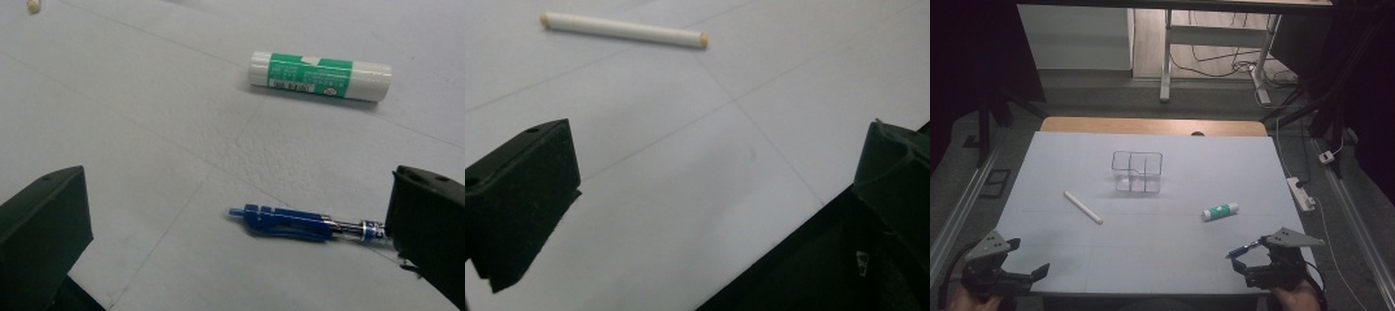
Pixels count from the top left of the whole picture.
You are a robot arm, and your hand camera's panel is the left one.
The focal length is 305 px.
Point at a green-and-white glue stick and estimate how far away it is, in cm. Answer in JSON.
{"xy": [318, 76], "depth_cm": 21.7}
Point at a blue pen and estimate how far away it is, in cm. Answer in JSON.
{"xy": [291, 221], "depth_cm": 17.8}
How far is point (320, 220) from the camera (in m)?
0.175
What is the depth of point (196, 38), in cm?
28.7
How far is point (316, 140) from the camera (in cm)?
21.4
